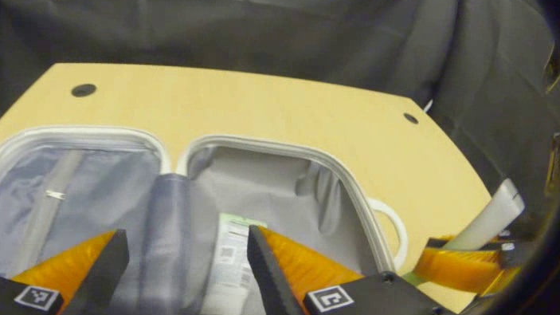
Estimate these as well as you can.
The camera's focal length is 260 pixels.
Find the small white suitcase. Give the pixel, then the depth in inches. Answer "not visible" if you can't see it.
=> <154, 147>, 11.7 in
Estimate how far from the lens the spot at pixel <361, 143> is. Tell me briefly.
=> The camera is 22.8 in from the spot at pixel <361, 143>.
